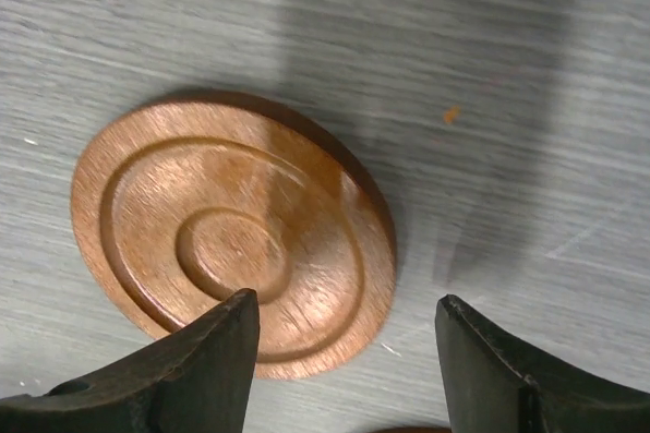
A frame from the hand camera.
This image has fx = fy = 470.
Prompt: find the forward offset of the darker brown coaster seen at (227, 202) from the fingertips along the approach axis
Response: 0.9 in

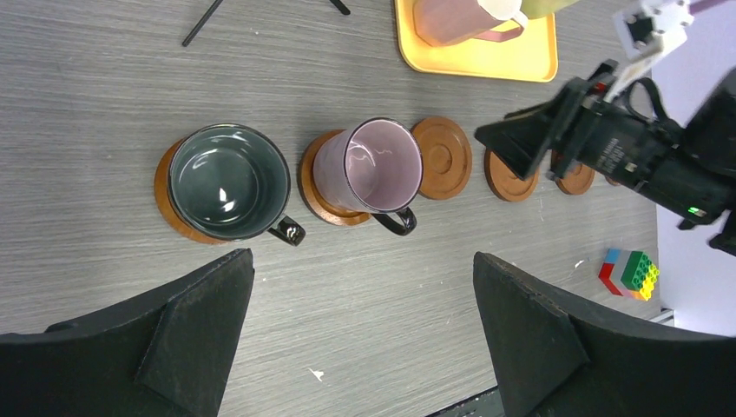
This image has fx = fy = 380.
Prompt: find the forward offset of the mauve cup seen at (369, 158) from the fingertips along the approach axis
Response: 9.6 in

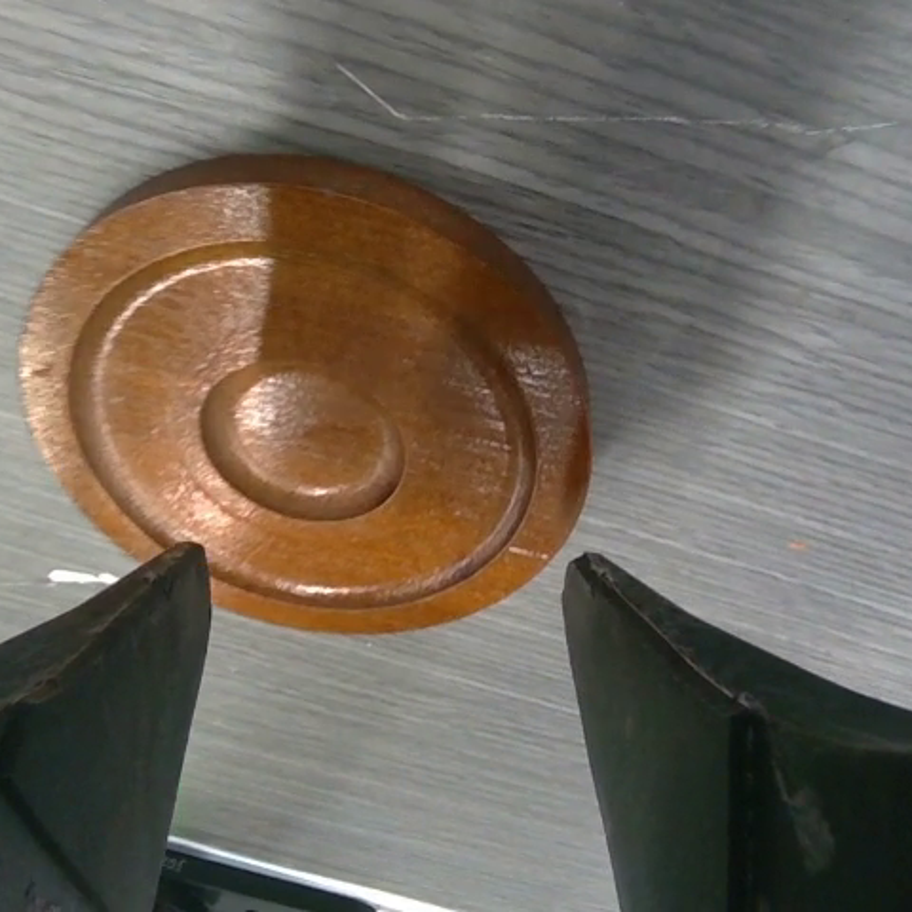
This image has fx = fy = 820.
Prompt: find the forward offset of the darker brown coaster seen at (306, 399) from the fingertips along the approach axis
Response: 1.0 in

